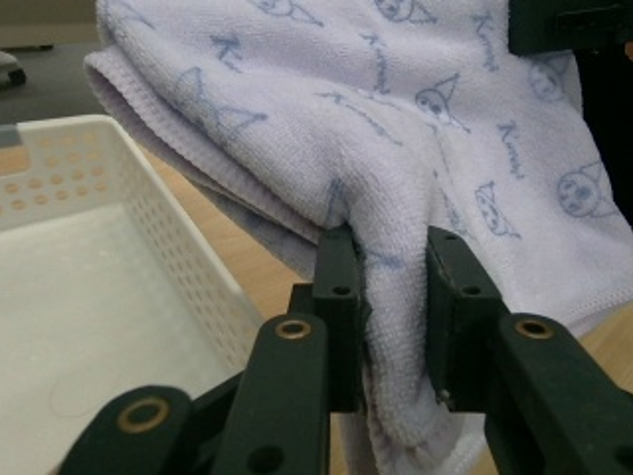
How far does the surface at (157, 365) lie from the point of view of this shot? [cm] -> I'd estimate 28.9 cm.
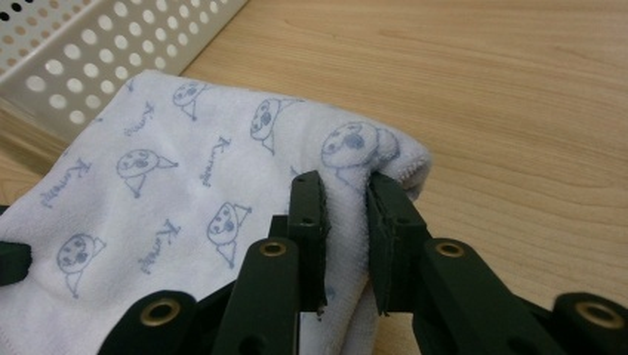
How far does the surface at (255, 299) lie from the point of view of this shot? [cm] -> I'd estimate 5.5 cm.
